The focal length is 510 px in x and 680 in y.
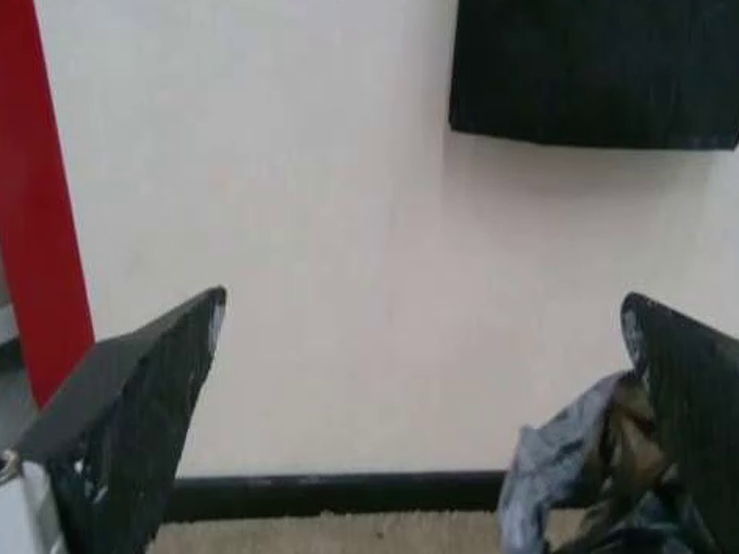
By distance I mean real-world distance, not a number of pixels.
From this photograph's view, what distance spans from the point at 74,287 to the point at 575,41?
2.180ft

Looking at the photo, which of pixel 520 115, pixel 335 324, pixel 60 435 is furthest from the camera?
pixel 335 324

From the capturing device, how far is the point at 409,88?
0.511 metres

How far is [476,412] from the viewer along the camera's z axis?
0.662m

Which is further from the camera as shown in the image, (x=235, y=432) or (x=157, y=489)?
(x=235, y=432)

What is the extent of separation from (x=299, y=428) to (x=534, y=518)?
0.333 m

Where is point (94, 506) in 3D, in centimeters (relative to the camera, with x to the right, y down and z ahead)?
(-4.2, 2.6, 7.6)

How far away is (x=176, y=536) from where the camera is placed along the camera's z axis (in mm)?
655

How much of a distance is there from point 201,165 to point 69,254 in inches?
11.27

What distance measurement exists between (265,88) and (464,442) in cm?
42.1

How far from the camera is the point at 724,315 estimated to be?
2.071 feet

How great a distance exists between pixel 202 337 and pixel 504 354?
56.1cm

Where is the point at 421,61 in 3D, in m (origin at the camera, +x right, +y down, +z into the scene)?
(0.052, -0.158, 0.503)

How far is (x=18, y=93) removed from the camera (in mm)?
620

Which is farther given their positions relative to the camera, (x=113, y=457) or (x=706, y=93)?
(x=706, y=93)

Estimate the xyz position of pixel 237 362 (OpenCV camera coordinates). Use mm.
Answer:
(-158, 78, 608)

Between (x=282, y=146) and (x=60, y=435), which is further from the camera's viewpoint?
(x=282, y=146)

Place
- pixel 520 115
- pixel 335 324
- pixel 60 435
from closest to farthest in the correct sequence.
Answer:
pixel 60 435 → pixel 520 115 → pixel 335 324

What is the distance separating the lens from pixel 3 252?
0.676 metres

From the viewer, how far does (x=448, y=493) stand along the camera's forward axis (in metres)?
0.700

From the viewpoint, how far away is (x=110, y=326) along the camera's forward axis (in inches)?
22.73

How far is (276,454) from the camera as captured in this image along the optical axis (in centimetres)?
66.0

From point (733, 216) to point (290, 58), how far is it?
1.706 feet
